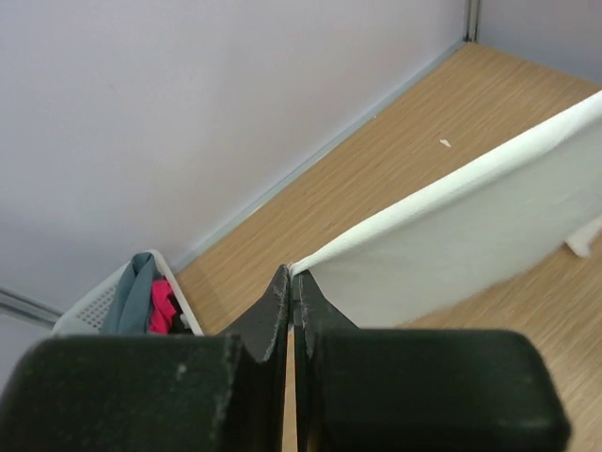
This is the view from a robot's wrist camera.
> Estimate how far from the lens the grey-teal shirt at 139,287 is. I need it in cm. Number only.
64.8
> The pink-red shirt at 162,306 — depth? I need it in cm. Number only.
63.9
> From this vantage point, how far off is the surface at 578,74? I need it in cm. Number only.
82.5
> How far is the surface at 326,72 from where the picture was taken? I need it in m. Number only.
0.783
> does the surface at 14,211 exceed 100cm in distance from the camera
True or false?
false
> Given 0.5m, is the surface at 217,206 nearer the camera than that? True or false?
false
